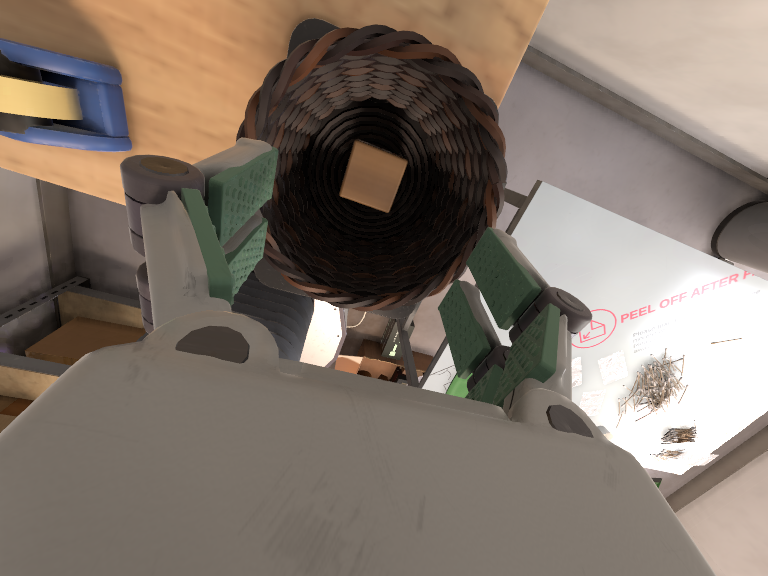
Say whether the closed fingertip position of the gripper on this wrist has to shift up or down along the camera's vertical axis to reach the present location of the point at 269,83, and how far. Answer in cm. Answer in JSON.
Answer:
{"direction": "up", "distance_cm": 8.1}

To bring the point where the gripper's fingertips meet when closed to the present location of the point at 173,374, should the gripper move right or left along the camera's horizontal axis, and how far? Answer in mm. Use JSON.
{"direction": "left", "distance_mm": 17}

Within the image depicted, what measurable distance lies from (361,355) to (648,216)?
4.295 ft

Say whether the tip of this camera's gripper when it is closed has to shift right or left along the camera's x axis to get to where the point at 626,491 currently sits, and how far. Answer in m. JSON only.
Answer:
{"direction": "right", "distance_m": 0.039}

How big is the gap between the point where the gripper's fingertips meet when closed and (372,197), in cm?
10.4

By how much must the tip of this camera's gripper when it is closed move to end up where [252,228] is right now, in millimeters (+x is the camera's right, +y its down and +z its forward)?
(-47, -8, -11)

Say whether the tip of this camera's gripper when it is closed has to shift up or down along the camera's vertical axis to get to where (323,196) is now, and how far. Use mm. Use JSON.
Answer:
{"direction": "up", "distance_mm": 62}

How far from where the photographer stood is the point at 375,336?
1.372 metres

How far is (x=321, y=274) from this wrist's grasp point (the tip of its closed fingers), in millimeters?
91

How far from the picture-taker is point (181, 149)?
0.819ft

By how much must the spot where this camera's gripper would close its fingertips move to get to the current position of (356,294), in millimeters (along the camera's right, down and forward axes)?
(-14, 21, 80)

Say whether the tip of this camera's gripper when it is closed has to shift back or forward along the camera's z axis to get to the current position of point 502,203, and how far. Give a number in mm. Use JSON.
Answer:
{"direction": "forward", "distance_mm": 46}

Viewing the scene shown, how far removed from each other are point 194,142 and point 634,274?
0.760 m

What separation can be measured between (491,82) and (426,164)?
8.5cm

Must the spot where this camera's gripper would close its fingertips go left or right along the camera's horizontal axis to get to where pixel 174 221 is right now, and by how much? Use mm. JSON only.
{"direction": "left", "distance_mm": 36}

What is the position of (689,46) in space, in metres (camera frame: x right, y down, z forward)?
(0.602, -0.476, 0.580)

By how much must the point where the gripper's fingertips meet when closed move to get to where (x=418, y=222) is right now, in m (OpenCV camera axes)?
(0.036, -0.042, 0.134)

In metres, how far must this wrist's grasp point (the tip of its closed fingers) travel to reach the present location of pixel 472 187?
0.105

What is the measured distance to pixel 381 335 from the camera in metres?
1.372

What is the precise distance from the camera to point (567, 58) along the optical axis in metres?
0.810
